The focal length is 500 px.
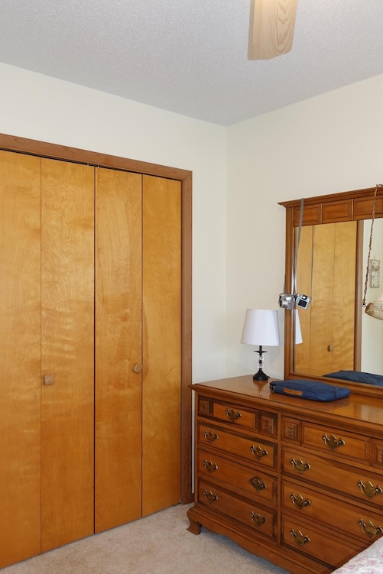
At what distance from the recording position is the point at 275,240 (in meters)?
3.31

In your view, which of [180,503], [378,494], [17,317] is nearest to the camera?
[378,494]

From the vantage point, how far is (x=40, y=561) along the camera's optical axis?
2741 mm

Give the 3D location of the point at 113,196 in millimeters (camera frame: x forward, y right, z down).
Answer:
(3080, -473, -554)

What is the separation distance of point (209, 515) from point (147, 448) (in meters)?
0.57

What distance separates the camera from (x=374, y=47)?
2396 mm

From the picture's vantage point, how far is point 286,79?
2779 mm

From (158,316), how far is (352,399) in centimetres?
131

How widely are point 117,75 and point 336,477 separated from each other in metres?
2.36

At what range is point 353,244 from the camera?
2.79 metres

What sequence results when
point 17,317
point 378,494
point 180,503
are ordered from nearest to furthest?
1. point 378,494
2. point 17,317
3. point 180,503

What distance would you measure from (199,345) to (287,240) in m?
0.97

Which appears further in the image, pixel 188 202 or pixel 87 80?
pixel 188 202

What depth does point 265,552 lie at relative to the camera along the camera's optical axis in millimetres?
2607

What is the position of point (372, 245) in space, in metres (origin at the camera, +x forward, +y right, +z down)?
(2.71, 0.98, -0.22)

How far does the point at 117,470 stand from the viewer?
3.11 meters

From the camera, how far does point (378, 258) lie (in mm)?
2681

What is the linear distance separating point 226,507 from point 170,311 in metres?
1.25

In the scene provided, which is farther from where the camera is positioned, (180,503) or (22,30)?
(180,503)

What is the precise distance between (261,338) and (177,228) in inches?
36.9

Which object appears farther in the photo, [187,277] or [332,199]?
[187,277]

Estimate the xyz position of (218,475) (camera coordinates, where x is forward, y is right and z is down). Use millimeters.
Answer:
(2933, 156, 1095)

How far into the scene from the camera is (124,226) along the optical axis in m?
3.13
